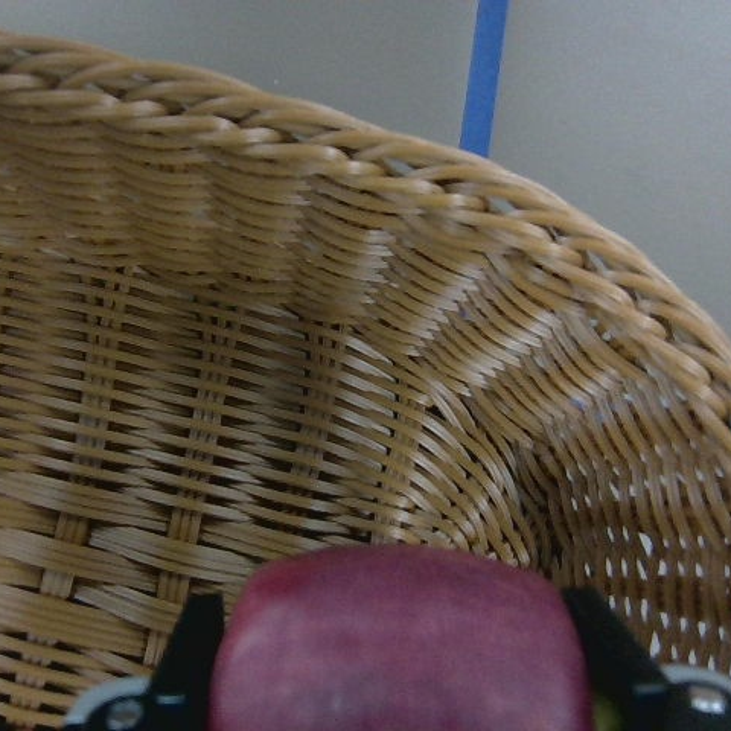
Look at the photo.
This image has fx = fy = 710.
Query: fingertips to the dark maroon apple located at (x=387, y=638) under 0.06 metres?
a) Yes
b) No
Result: a)
